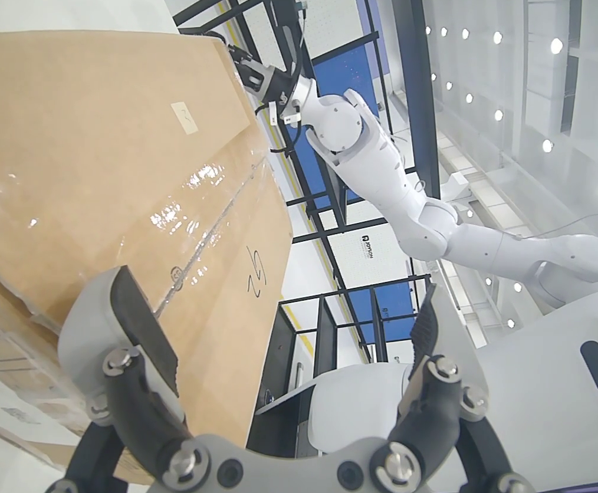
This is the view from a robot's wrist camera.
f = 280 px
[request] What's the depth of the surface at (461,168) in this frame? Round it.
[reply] around 4.9 meters
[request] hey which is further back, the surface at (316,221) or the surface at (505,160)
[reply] the surface at (505,160)
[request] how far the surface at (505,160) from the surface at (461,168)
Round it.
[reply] around 0.6 meters
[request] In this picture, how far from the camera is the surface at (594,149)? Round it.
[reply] around 3.3 meters
